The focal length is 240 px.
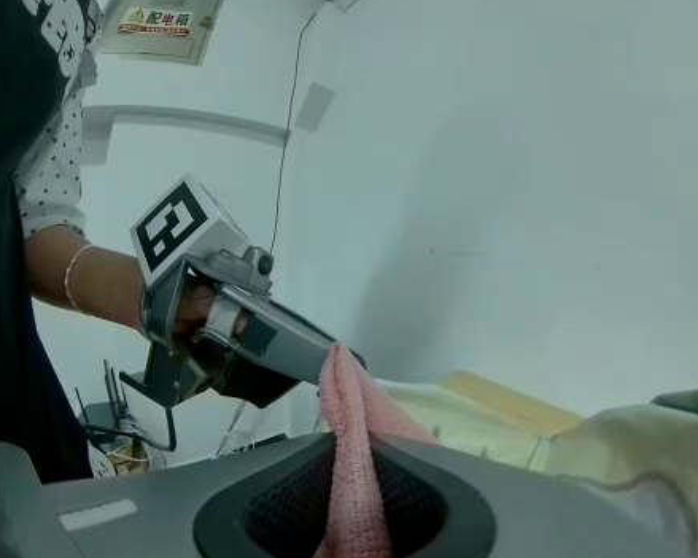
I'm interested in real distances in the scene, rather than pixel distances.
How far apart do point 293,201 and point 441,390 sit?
35.31 inches

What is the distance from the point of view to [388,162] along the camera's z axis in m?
0.646

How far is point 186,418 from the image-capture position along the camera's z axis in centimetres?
77.1

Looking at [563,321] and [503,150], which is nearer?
[563,321]

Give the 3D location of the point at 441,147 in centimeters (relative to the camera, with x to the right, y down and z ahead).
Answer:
(21.2, -31.3, 52.0)

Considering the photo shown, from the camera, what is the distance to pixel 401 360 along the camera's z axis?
60.7 centimetres

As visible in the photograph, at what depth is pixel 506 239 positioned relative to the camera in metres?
0.413

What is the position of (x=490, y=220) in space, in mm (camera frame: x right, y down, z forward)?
(277, -123, 438)

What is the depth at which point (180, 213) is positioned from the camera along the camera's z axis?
0.143 m

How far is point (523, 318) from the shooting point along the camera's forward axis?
381 millimetres

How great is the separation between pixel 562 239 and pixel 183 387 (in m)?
0.536

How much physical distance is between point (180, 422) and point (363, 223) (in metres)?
1.042

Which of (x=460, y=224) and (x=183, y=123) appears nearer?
(x=460, y=224)

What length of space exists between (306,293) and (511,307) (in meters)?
0.772

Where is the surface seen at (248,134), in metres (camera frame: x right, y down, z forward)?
(-0.380, -0.568, 0.843)

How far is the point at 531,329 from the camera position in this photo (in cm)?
36.8

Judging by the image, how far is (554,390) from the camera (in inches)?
12.64

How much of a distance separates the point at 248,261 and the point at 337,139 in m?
0.807

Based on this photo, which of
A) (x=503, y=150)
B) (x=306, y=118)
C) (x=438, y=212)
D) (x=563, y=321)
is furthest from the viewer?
(x=306, y=118)

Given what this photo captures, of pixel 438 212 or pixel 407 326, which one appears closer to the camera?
pixel 438 212

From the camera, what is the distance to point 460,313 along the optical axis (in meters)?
0.487

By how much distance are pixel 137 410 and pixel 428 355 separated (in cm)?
107.6

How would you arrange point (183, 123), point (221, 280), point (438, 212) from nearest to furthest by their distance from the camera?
1. point (221, 280)
2. point (438, 212)
3. point (183, 123)
